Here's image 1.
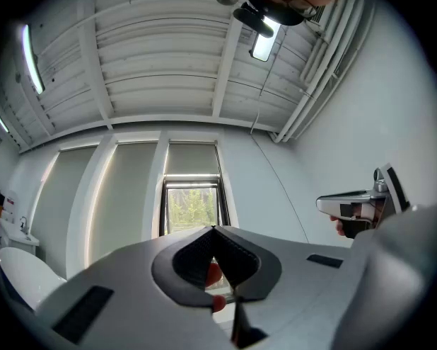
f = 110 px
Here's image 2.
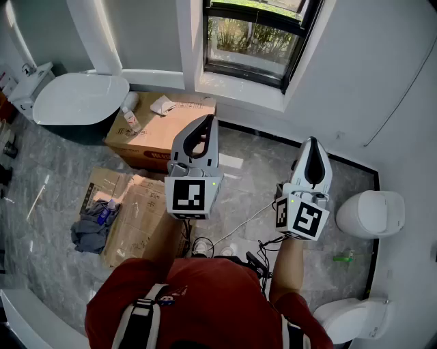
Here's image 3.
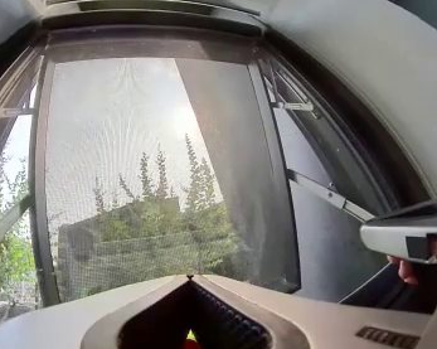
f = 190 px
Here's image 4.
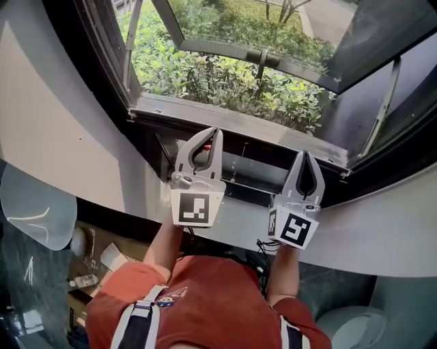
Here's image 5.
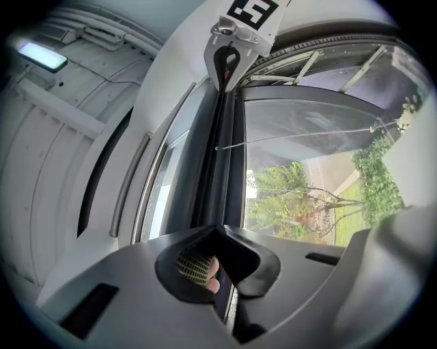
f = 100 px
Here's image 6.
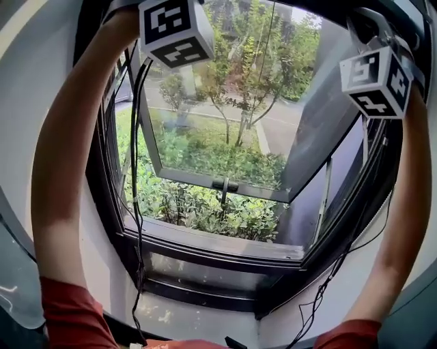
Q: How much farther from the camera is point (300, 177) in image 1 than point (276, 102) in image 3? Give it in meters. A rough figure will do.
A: 0.9
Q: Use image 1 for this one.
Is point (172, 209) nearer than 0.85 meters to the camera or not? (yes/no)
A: No.
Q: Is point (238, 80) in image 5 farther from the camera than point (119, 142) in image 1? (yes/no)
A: No.
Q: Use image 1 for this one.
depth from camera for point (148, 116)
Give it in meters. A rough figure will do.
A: 1.2
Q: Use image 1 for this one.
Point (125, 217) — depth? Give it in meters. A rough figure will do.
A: 0.9
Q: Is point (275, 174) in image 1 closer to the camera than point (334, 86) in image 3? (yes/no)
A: No.
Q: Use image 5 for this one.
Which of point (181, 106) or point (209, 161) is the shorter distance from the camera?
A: point (209, 161)
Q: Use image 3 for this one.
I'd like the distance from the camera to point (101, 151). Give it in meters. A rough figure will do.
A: 0.4
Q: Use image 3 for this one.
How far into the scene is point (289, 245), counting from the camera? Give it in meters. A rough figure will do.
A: 0.5
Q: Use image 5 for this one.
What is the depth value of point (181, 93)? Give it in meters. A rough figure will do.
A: 0.4
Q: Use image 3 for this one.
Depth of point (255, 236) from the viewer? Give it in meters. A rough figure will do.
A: 0.5
